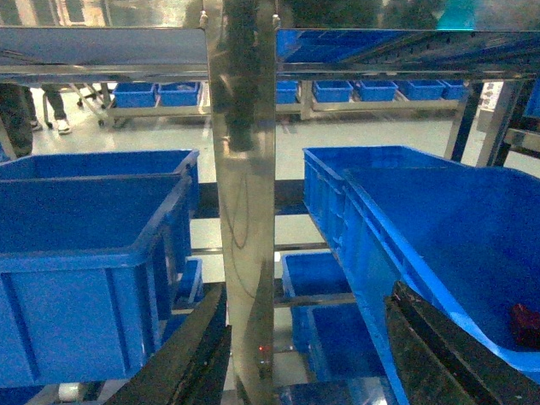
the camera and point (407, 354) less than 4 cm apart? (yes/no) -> No
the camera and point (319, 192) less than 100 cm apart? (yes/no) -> Yes
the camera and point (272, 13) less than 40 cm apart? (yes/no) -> Yes
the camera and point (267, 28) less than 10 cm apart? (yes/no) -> No
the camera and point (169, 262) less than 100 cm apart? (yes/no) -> Yes
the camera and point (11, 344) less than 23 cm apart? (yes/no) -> No
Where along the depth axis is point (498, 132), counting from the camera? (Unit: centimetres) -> It's about 96.5 cm away.
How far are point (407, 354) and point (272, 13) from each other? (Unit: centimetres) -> About 16.7 cm, straight-line.
